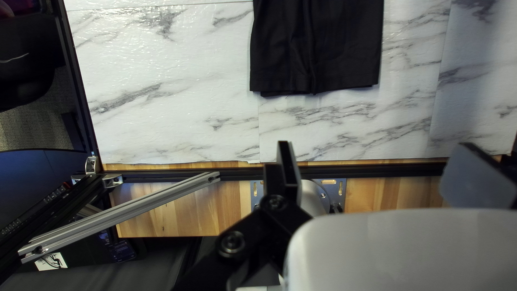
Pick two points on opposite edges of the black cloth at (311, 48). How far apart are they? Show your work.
Real size: about 20.9 cm
Opposite edges: (250, 48), (380, 48)
Size in the image = 380 - 250 = 130 px
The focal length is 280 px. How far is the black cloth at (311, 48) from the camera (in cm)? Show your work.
Distance from the camera = focal length * real size / size in the image = 280 * 20.9 / 130 = 45.0 cm
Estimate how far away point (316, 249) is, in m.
0.070
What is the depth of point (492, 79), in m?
0.477
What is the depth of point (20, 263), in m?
0.345
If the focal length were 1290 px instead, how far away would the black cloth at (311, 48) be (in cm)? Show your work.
Distance from the camera = focal length * real size / size in the image = 1290 * 20.9 / 130 = 207.4 cm
